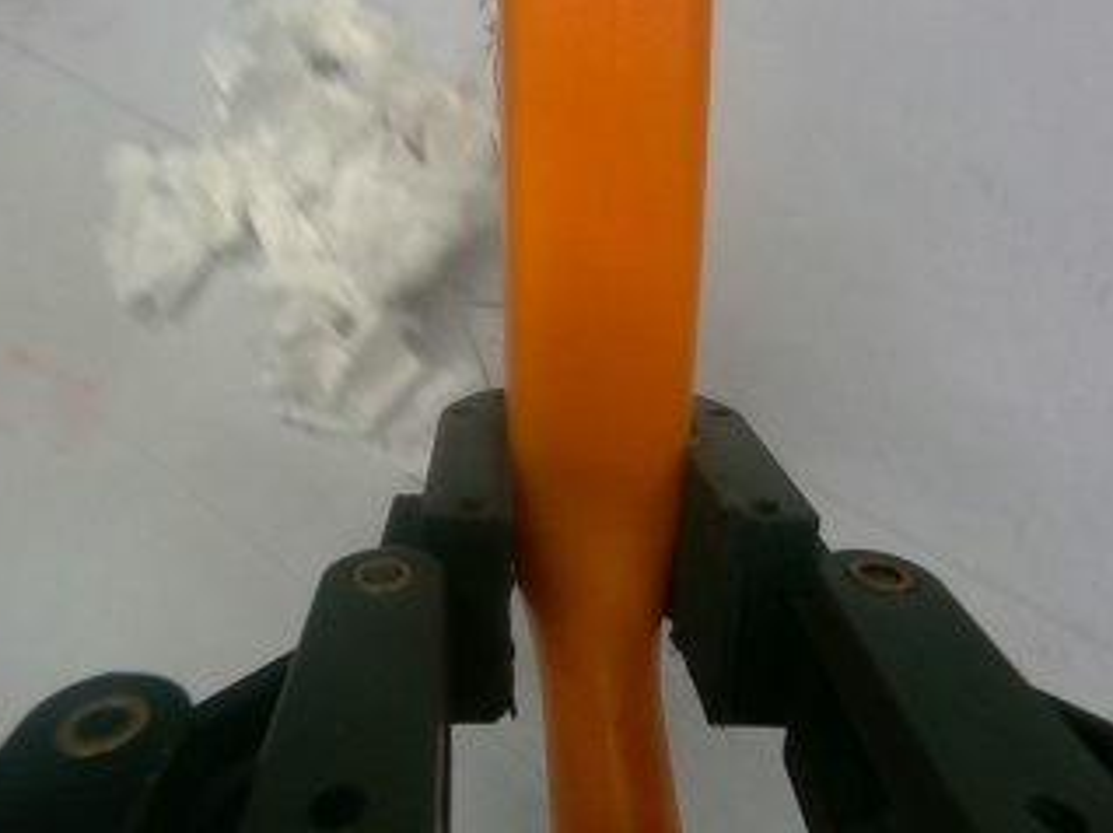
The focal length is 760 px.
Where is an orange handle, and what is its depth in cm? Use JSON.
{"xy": [603, 50], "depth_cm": 7.6}
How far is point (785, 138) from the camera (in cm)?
19.6
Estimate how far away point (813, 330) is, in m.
0.184
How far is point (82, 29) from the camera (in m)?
0.283
